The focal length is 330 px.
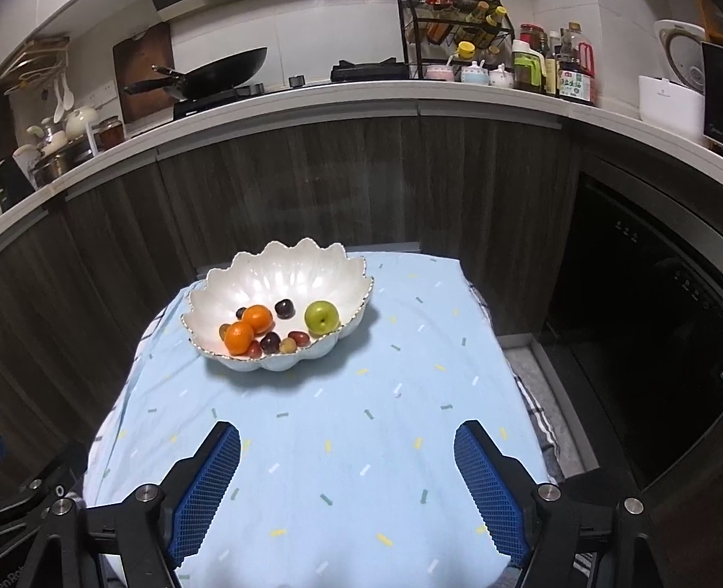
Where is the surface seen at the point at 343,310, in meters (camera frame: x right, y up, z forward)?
(-0.027, -0.025, 0.497)

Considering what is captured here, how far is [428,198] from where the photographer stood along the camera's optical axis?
72.7 cm

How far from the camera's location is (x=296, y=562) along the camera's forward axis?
0.214 m

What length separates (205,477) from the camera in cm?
7.5

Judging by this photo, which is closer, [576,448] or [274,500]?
[274,500]

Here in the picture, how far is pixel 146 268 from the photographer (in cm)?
77.4

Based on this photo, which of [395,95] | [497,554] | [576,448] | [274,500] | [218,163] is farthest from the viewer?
[576,448]

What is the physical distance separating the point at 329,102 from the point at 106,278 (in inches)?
31.27

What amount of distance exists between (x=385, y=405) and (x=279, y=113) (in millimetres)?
591

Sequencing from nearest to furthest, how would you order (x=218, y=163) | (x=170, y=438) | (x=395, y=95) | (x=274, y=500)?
(x=274, y=500) → (x=170, y=438) → (x=395, y=95) → (x=218, y=163)

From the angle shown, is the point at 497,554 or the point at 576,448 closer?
the point at 497,554

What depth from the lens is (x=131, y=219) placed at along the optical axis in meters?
0.688

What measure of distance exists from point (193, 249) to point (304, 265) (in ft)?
1.264

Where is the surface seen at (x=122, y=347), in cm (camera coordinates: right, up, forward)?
(-81.0, -15.7, 89.3)

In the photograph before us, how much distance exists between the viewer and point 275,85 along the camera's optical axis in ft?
3.326

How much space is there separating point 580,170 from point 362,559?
858 mm

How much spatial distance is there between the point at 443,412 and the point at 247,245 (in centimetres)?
61.8

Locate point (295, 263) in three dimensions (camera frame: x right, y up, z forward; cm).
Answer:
(-11.4, 5.4, 56.8)

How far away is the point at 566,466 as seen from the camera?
0.682 metres

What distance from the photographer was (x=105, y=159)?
565 mm

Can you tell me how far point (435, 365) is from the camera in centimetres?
40.1

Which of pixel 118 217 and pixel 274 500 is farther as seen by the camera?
pixel 118 217

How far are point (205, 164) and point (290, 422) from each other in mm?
592
